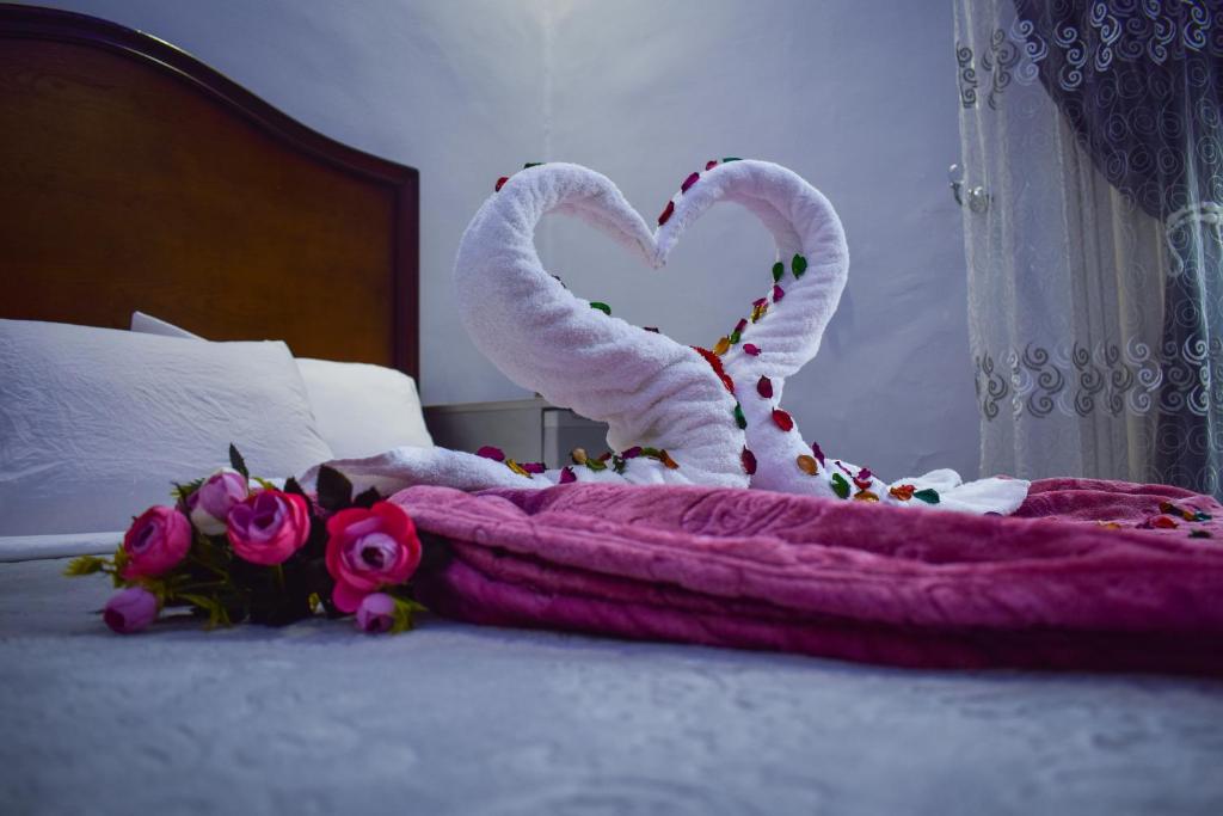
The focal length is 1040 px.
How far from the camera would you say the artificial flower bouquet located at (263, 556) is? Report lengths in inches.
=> roughly 26 inches
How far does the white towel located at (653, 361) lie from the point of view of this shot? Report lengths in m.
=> roughly 0.92 metres
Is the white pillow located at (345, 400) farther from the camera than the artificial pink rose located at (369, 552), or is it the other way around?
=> the white pillow
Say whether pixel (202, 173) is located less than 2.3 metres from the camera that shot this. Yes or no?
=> yes
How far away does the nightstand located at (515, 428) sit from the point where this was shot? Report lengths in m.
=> roughly 2.02 metres
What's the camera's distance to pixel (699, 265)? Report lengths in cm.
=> roughly 241 centimetres
